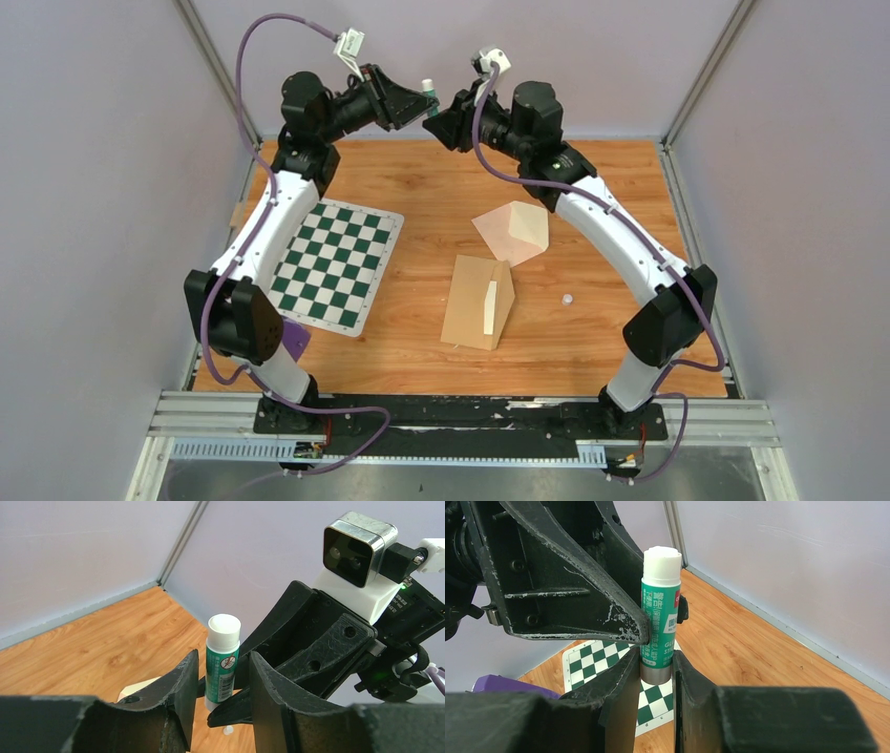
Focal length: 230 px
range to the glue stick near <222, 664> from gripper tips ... 14 millimeters
